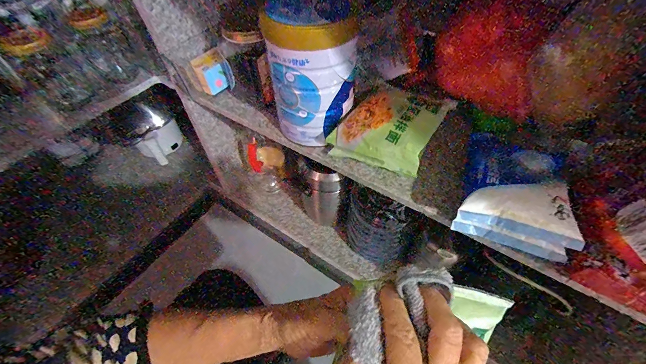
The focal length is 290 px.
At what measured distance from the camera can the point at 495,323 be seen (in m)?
0.238

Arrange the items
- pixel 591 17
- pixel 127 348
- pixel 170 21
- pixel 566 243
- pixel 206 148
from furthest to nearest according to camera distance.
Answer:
1. pixel 206 148
2. pixel 170 21
3. pixel 591 17
4. pixel 566 243
5. pixel 127 348

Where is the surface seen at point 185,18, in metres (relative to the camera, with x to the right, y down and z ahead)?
(-0.251, -0.298, 0.527)

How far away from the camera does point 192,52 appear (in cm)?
56.4

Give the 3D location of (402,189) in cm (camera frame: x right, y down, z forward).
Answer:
(11.4, 1.1, 41.5)

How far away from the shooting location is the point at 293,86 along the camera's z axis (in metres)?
0.393

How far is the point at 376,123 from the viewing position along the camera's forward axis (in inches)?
16.08

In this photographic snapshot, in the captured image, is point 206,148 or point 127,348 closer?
point 127,348

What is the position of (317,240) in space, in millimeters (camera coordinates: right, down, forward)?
(-15, 155, 770)

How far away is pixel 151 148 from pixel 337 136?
0.722m

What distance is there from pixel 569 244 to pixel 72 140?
1.086 m

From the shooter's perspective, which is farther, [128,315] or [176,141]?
[176,141]

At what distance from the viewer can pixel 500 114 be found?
425mm

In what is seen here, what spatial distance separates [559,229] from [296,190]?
1.992ft

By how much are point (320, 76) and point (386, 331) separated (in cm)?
30.4

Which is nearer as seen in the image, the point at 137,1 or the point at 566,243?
the point at 566,243

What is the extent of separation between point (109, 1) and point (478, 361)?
73.8 centimetres

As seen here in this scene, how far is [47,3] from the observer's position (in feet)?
2.093

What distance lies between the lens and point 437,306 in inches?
7.87

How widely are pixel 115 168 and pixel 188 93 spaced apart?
0.490 meters

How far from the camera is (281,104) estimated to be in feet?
1.435

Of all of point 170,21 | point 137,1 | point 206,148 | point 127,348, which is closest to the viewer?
point 127,348

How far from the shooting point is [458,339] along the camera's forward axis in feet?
0.610
